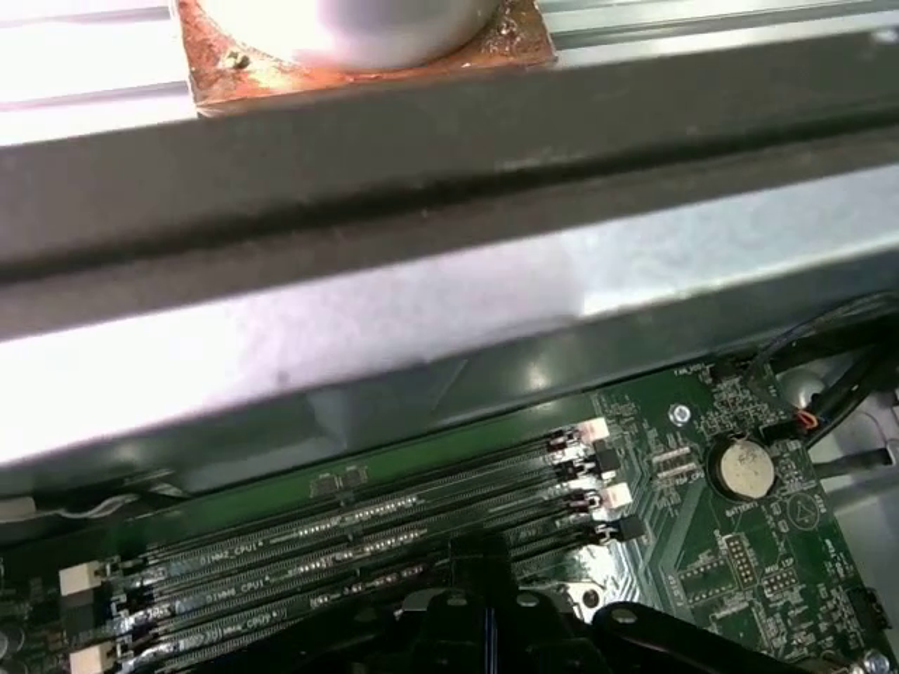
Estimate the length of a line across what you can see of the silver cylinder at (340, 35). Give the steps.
Real size ≈ 10.3 cm
Edge pixels: (229, 35), (475, 35)
Apparent size = 475 - 229 = 246 px
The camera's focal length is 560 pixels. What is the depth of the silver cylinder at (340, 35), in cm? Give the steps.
Distance from the camera = focal length · real size / apparent size = 560 · 10.3 / 246 = 23.4 cm
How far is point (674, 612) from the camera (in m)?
0.178
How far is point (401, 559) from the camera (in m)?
0.168
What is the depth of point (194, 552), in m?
0.160
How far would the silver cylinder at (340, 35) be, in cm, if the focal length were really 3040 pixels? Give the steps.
Distance from the camera = focal length · real size / apparent size = 3040 · 10.3 / 246 = 127.3 cm
